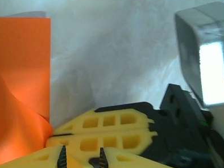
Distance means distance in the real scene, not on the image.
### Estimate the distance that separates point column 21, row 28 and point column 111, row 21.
3.1in

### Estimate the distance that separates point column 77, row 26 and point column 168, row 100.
3.3in

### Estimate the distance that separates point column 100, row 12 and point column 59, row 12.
1.5in

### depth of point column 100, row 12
6.2in

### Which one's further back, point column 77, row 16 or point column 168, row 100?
point column 168, row 100

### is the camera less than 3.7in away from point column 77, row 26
no

